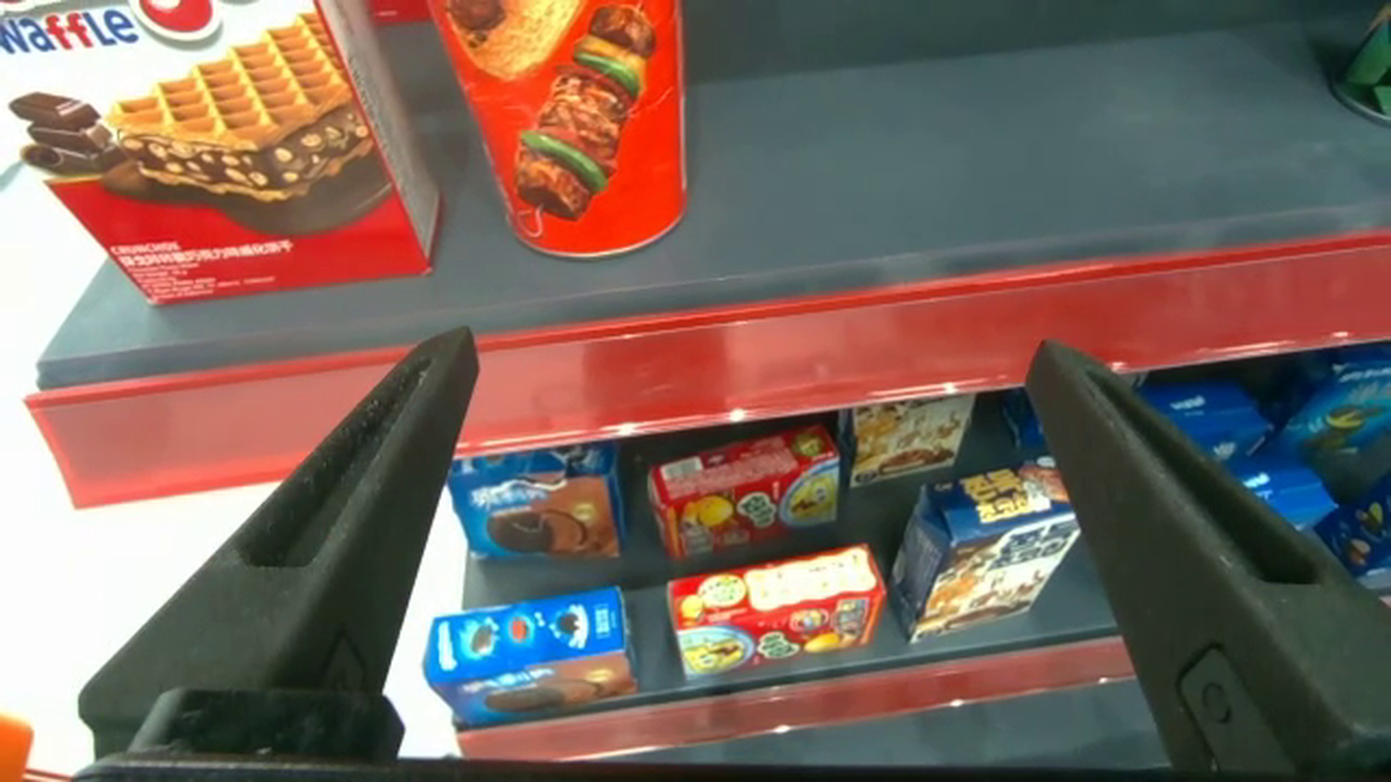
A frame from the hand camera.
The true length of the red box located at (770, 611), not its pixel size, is 13.8 cm.
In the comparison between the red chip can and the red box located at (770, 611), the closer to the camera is the red chip can.
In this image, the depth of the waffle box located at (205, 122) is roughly 17.9 cm.
